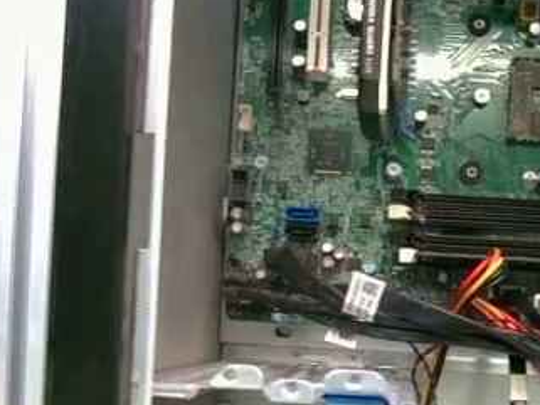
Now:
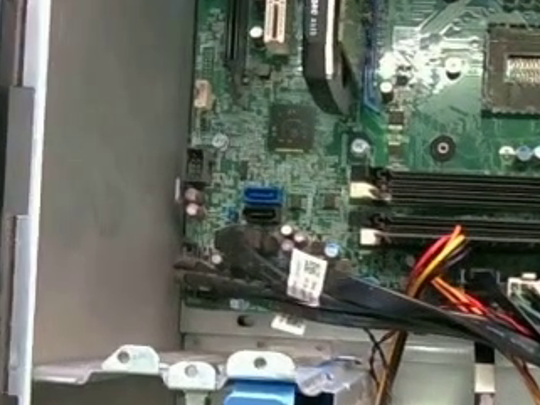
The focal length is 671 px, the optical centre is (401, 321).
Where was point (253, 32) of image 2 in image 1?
[295, 61]
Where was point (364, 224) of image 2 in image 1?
[401, 243]
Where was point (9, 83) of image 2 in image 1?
[132, 130]
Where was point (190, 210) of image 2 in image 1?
[235, 228]
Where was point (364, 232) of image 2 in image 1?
[403, 251]
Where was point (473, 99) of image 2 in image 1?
[499, 128]
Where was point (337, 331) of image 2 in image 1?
[380, 344]
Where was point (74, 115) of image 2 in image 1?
hidden
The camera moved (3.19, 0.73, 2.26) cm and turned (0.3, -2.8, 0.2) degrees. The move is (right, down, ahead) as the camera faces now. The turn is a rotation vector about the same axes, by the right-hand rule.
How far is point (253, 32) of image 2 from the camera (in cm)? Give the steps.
Match in image 1: (295, 61)
Lens distortion: small
With the camera's turn undone = (295, 61) rotated by (-0.3, 2.8, -0.2) degrees = (328, 67)
Parallax in x = 328 - 253 = 75 px
Pixels from centre = 328 - 401 = -73 px
Depth = (focal length · move right - pixels from centre · move ahead) / parallax = (671 · 3.19 - (-73) · 2.26) / 75 = (2140.49 - (-164.98)) / 75 = 2305.47 / 75 = 30.7 cm
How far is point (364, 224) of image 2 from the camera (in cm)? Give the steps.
Match in image 1: (401, 243)
Lens distortion: small
With the camera's turn undone = (401, 243) rotated by (-0.3, 2.8, -0.2) degrees = (434, 246)
Parallax in x = 434 - 364 = 70 px
Pixels from centre = 434 - 401 = 33 px
Depth = (focal length · move right - pixels from centre · move ahead) / parallax = (671 · 3.19 - 33 · 2.26) / 70 = (2140.49 - 74.58) / 70 = 2065.91 / 70 = 29.5 cm
